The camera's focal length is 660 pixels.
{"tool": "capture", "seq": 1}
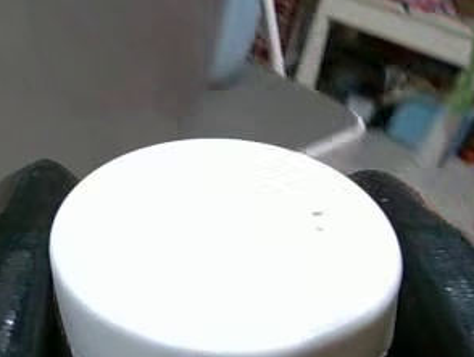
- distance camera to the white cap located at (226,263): 6.3cm
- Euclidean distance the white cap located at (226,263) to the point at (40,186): 2.8cm
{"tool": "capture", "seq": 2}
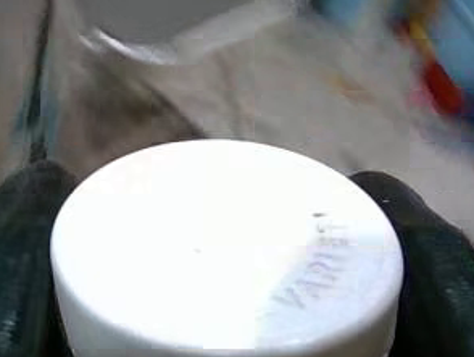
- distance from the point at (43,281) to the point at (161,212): 1.4cm
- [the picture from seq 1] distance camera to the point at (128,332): 5.6cm
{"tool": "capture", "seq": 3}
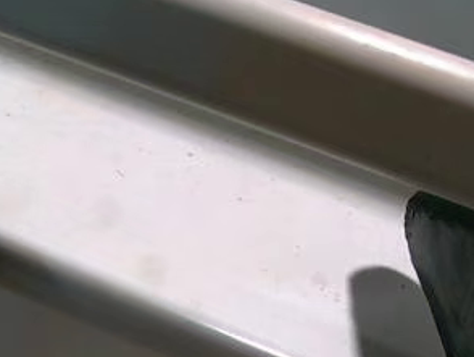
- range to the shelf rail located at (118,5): 6.3cm
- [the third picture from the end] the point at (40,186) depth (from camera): 7.7cm
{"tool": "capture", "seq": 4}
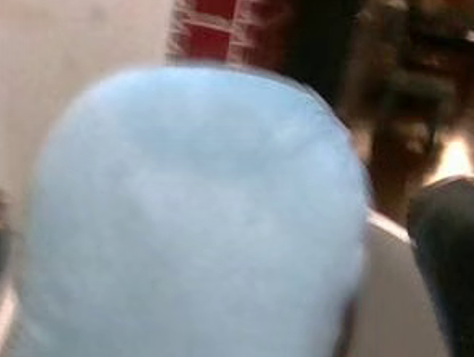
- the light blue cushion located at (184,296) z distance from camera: 46.3cm
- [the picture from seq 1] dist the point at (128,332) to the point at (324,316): 1.7cm
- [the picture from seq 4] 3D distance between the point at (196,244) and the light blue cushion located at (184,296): 3.7cm
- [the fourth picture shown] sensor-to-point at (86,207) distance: 49.7cm
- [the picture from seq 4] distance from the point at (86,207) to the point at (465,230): 43.4cm
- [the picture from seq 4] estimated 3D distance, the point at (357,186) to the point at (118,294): 18.8cm
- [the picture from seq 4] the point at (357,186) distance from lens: 46.1cm
